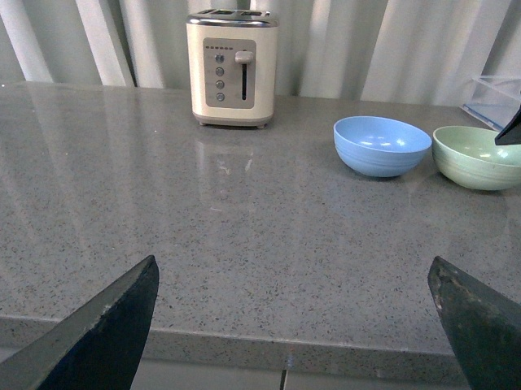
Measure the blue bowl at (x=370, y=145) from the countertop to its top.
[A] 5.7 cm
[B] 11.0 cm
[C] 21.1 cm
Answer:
A
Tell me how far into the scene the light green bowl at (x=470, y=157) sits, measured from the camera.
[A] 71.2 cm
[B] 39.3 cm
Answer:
B
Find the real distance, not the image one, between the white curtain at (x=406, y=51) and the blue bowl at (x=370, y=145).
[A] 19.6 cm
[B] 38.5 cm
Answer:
B
